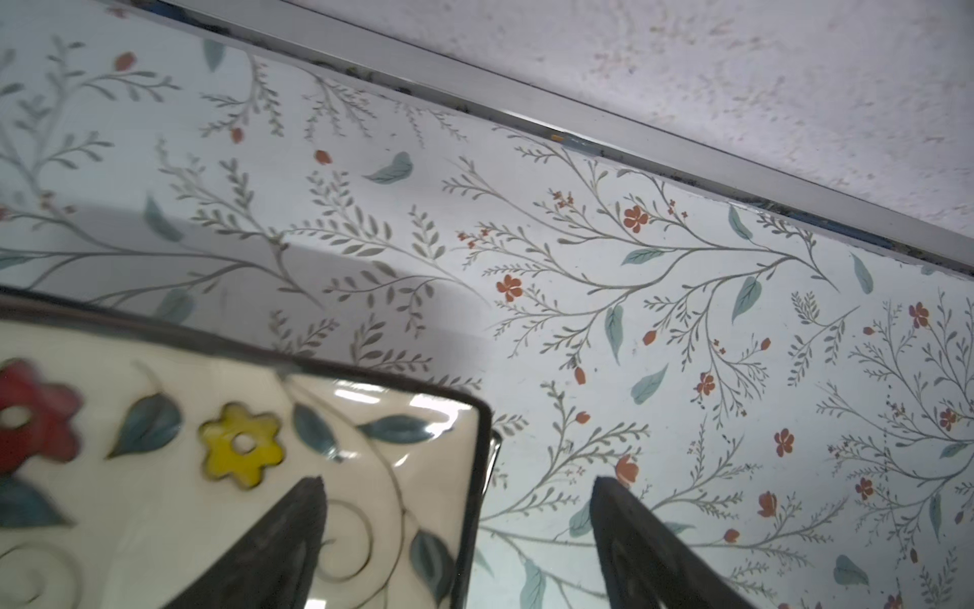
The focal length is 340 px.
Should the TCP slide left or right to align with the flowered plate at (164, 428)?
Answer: Left
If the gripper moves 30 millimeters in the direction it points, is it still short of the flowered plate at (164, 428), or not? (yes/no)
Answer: Yes
